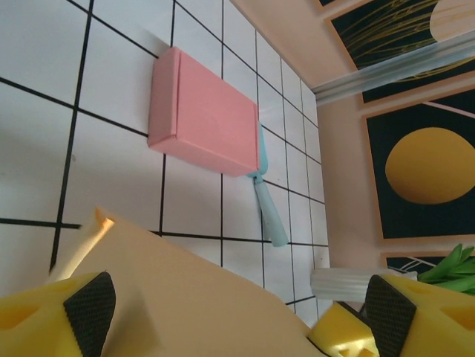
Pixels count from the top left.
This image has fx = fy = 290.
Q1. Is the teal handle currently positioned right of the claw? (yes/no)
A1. yes

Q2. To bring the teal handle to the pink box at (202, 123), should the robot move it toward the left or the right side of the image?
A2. left

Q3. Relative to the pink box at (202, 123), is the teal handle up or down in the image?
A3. down

